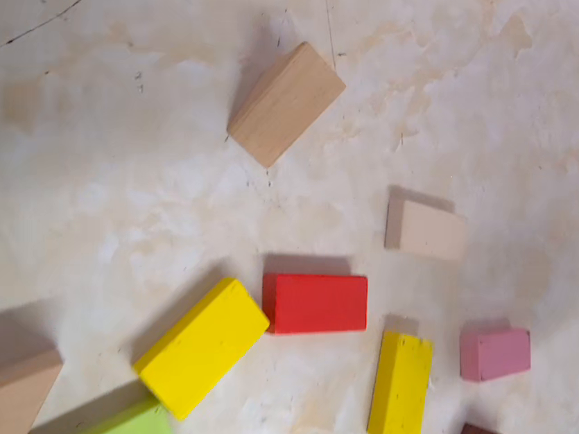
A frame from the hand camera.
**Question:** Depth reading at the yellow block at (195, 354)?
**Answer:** The camera is 0.213 metres from the yellow block at (195, 354).

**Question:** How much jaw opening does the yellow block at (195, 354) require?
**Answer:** Best guess: 0.032 metres.

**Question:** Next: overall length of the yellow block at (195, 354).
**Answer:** Approximately 0.060 metres.

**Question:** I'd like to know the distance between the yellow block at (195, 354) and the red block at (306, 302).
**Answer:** About 0.064 metres apart.

